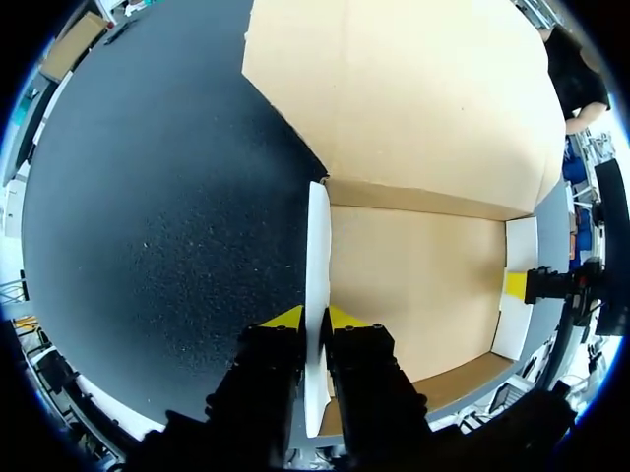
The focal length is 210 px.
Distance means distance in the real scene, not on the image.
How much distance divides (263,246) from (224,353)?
0.248ft

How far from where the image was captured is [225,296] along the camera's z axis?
11.0 cm

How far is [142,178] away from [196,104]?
2.62 inches

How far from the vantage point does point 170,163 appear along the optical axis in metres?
0.11

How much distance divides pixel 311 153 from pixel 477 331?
0.19 m

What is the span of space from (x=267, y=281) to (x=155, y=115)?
157 mm

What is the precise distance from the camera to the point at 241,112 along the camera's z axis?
11.8 centimetres

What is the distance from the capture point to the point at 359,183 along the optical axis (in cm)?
10.5

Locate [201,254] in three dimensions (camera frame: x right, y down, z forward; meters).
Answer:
(-0.069, 0.014, 0.110)

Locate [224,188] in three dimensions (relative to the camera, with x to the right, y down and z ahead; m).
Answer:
(-0.055, -0.026, 0.114)

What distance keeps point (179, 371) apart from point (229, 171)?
0.15m

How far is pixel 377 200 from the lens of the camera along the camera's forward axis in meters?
0.11

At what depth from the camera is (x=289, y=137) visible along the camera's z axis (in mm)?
121

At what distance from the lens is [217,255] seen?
0.11 m

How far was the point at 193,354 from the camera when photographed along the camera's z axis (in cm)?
10.3

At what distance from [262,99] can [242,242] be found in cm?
9.8

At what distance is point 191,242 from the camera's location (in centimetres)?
10.9

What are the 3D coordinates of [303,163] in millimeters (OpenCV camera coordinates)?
(-8, -41, 121)
